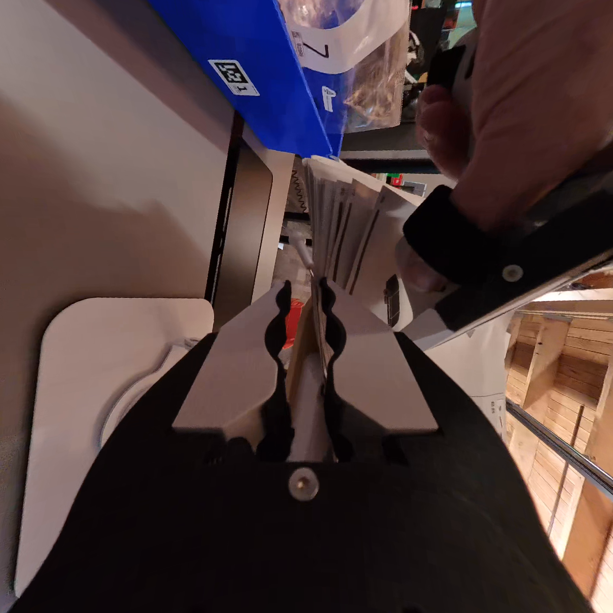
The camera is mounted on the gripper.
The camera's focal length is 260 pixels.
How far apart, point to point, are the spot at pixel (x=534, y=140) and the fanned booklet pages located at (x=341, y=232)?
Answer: 3.4 in
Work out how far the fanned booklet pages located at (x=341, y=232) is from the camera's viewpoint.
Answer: 5.8 in
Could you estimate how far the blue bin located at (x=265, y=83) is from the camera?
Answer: 8.8 in
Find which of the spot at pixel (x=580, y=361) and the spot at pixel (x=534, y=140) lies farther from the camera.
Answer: the spot at pixel (x=580, y=361)
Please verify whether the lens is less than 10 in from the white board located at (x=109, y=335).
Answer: yes
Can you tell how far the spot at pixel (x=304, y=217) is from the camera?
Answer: 75.5 in
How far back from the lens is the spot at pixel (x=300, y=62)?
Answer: 8.4 in
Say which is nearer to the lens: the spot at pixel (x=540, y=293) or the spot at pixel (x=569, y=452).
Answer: the spot at pixel (x=540, y=293)
